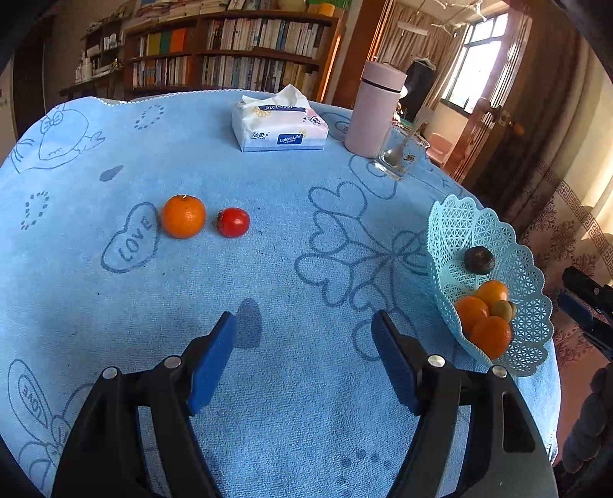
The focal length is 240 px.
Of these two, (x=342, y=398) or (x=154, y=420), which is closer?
(x=154, y=420)

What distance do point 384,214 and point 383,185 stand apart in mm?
65

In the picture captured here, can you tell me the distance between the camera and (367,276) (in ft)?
0.67

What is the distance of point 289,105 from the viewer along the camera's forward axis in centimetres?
29.9

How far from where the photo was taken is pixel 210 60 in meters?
1.00

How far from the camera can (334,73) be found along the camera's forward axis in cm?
106.5

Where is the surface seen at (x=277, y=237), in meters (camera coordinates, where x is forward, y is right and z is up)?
(0.209, -0.024, 0.014)

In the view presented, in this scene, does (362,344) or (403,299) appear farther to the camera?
(403,299)

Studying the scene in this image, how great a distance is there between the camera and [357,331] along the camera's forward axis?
169mm

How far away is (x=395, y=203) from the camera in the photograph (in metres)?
0.29

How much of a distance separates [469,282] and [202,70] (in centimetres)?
166.7

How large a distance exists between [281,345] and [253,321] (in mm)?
26

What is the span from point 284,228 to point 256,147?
140mm

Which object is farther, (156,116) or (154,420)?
(156,116)

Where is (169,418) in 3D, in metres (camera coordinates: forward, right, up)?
(0.045, -0.037, -0.045)

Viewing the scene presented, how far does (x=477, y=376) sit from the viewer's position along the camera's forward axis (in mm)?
62

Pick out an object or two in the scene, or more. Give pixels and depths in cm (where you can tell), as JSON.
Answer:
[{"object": "tissue pack", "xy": [281, 124], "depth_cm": 27.7}, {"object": "round table", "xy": [115, 126]}, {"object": "bookshelf", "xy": [230, 57], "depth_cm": 97.4}, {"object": "pink flask", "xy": [375, 109], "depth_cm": 29.1}, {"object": "spoon", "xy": [400, 155], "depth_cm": 31.3}, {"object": "red tomato", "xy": [233, 221], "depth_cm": 18.7}]

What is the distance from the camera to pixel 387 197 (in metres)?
0.29
